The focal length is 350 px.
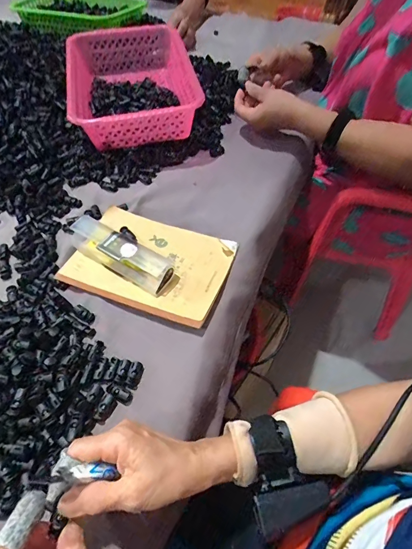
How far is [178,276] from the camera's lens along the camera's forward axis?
1.536ft

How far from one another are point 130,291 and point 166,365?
0.351ft

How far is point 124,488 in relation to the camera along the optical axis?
274 millimetres

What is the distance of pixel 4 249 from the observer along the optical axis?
1.647ft

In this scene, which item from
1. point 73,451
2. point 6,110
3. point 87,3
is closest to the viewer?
point 73,451

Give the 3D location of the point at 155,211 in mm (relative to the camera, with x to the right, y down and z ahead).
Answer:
(-78, -99, 546)

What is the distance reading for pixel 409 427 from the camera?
31.0cm

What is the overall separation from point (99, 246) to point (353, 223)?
1.949 ft

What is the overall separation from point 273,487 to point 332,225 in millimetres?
661

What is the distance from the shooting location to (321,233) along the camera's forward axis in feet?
2.931

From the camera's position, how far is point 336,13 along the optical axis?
1346 mm

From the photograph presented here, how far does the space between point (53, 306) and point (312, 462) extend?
33.9 cm

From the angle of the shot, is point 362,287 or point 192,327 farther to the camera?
point 362,287

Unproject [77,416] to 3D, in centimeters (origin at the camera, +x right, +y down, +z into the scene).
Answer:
(-12.9, 14.2, 35.2)

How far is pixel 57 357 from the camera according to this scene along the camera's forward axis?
15.27 inches

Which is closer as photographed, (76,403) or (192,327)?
(76,403)

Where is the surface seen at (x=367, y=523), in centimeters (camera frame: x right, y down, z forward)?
(13.0, 20.0, 28.1)

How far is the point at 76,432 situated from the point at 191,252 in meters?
0.258

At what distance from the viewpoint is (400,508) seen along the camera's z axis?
10.82 inches

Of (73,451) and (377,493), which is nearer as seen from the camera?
(73,451)

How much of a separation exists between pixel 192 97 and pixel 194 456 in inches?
20.75

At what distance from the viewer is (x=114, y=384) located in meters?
0.383

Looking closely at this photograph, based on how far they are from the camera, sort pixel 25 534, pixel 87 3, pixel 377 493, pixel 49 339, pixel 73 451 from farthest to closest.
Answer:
pixel 87 3 → pixel 49 339 → pixel 377 493 → pixel 73 451 → pixel 25 534
